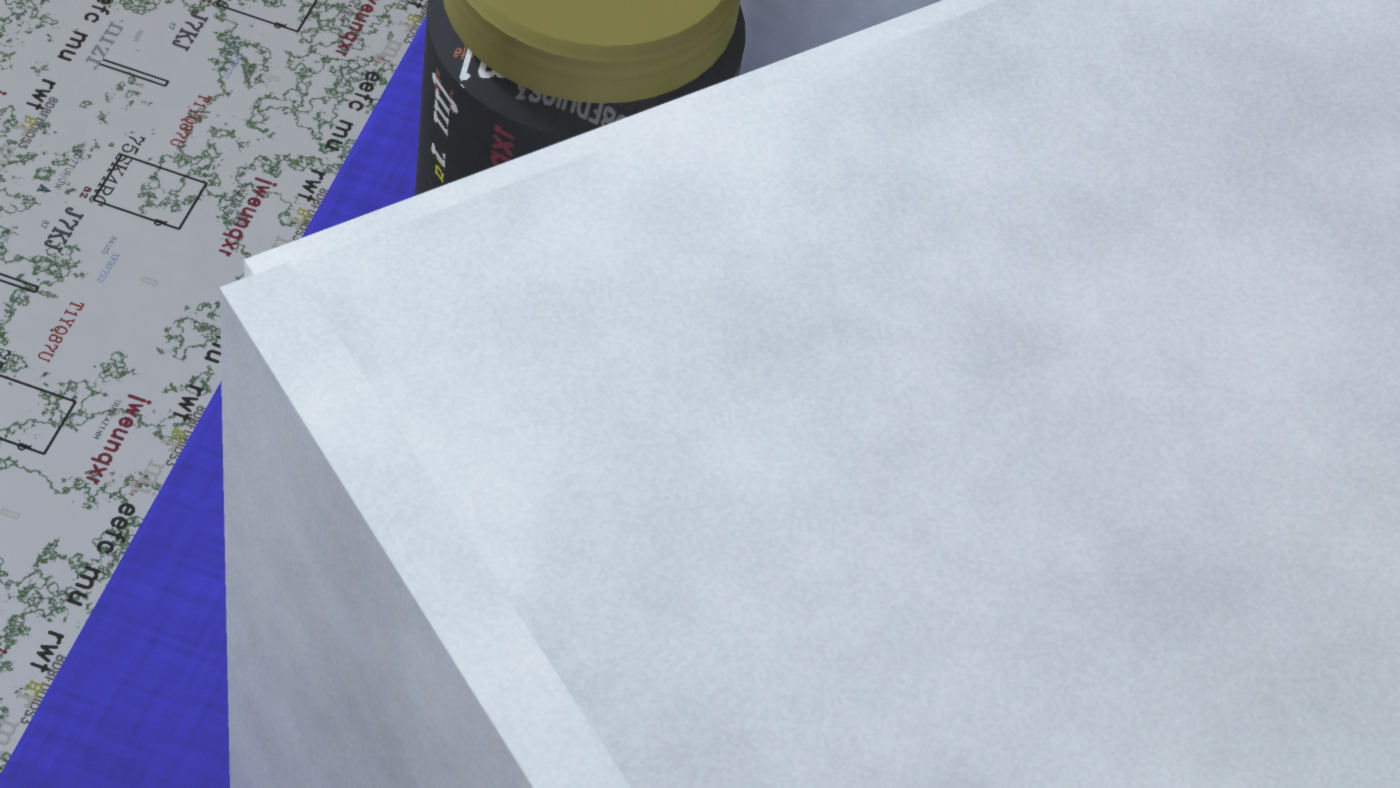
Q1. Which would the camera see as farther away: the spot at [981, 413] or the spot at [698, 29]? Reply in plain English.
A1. The spot at [698, 29] is further.

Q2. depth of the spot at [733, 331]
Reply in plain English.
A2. Estimated at 40.7 cm.

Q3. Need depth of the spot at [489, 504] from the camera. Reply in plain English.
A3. About 38.3 cm.

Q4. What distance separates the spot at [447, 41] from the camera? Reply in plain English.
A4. It's 51.6 cm away.

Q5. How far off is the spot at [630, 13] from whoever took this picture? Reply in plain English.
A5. Its depth is about 50.1 cm.

